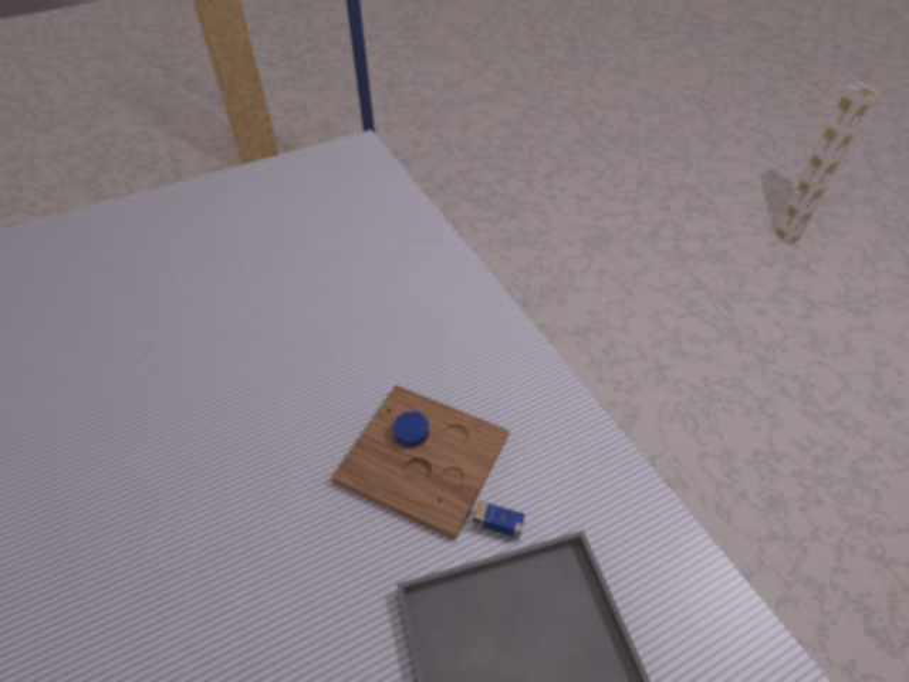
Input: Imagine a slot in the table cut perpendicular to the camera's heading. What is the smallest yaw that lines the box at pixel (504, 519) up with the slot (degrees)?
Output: 18
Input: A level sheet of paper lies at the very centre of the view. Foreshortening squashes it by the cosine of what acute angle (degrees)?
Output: 41
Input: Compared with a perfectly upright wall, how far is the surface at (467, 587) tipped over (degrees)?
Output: 90
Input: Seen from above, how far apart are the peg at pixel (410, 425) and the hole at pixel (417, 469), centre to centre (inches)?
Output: 2.2
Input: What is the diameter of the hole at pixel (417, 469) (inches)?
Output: 1.4
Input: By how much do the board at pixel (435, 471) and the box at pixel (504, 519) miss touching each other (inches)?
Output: 0.3
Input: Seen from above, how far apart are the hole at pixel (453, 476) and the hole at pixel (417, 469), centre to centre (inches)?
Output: 1.8
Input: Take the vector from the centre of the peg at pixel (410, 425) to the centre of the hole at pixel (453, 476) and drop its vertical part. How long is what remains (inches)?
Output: 3.3
